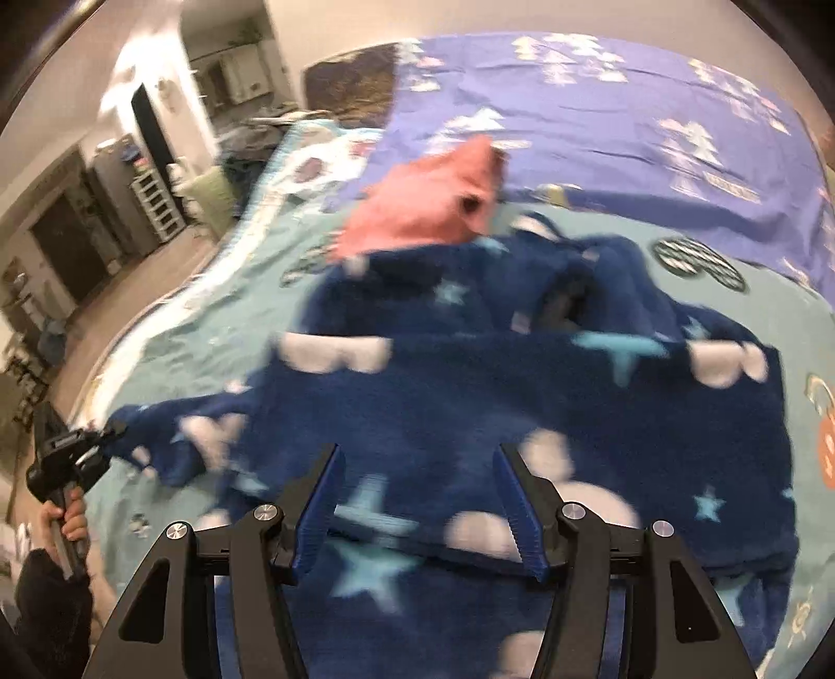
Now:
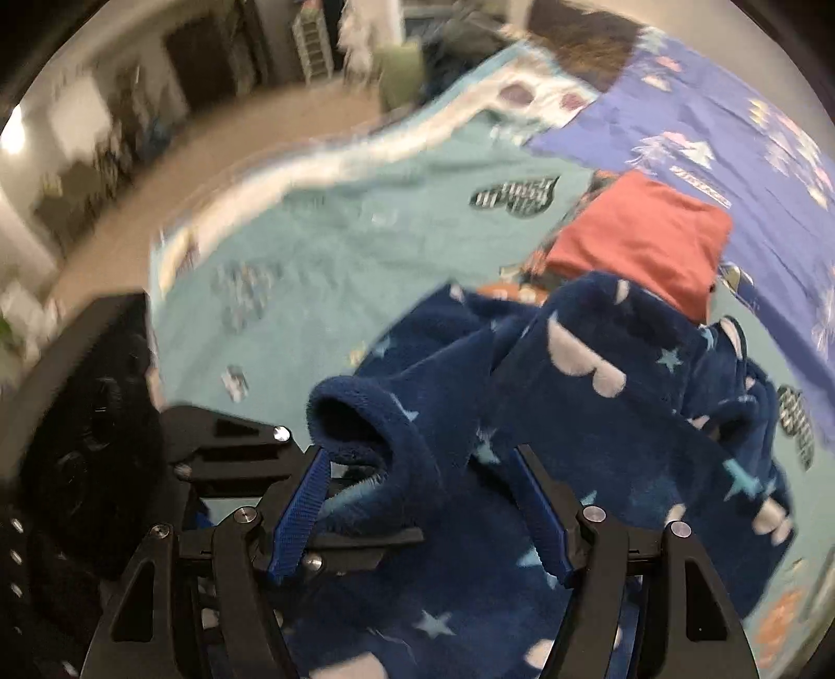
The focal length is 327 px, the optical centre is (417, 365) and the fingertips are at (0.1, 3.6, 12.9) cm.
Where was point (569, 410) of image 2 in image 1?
[326, 405]
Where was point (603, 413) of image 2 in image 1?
[373, 388]
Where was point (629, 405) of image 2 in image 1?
[407, 363]
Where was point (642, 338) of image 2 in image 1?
[413, 295]
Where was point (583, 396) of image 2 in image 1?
[342, 384]
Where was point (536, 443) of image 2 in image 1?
[298, 453]
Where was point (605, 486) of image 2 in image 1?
[405, 463]
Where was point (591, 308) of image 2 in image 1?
[327, 300]
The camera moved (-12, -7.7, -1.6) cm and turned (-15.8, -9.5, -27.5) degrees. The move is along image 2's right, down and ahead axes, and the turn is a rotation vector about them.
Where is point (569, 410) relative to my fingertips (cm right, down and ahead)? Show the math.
Same point in image 1: (326, 405)
Lens distortion: too large to triangulate
Depth: about 20.4 cm
Right of the camera: about 10.4 cm
Down from the camera: about 3.1 cm
From the fingertips = (right, down, depth) - fingertips = (10.4, 3.1, 20.4) - (0.1, 3.6, 12.9) = (10.3, -0.5, 7.5) cm
If I closed now, would that point be between the fingertips? no
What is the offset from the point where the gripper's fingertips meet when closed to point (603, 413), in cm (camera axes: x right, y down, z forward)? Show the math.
Same point in image 1: (373, 388)
Lens distortion: too large to triangulate
Depth: about 20.1 cm
Right of the camera: about 13.1 cm
Down from the camera: about 3.4 cm
From the fingertips = (right, down, depth) - fingertips = (13.1, 3.4, 20.1) - (0.1, 3.6, 12.9) = (13.0, -0.2, 7.2) cm
If I closed now, would that point be between the fingertips? no
